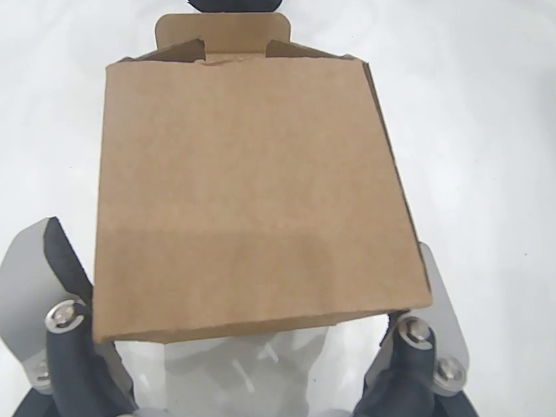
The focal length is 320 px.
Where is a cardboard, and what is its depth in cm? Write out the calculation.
Location: (252, 201)
Opposite edges: (99, 185), (392, 156)
Size in pixels = sqrt((392 - 99)^2 + (185 - 156)^2) = 294 px
True size: about 8.0 cm
Depth = focal length * true size / size in pixels = 320 * 8.0 / 294 = 8.7 cm
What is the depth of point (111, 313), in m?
0.070
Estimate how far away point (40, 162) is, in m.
0.171
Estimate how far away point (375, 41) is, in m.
0.217
